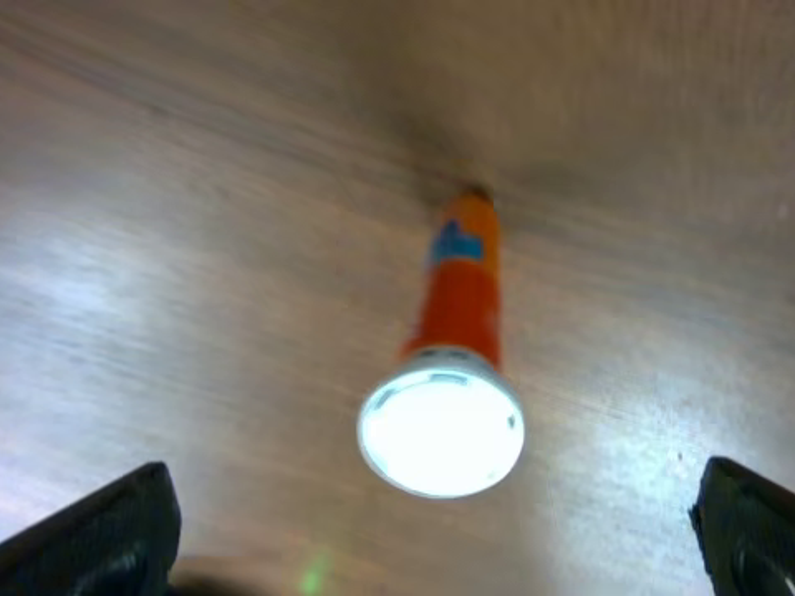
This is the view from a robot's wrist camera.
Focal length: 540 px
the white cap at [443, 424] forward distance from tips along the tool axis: 2.0cm
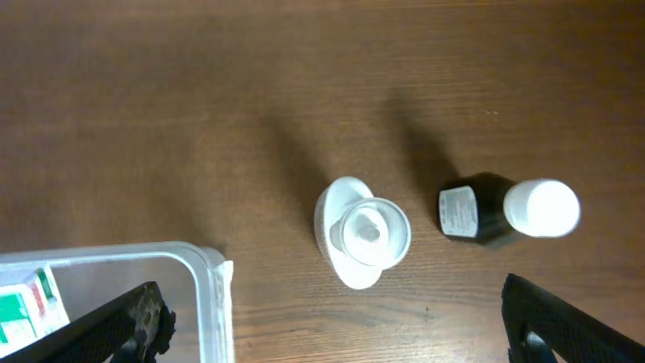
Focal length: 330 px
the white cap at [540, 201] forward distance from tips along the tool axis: 8.0cm
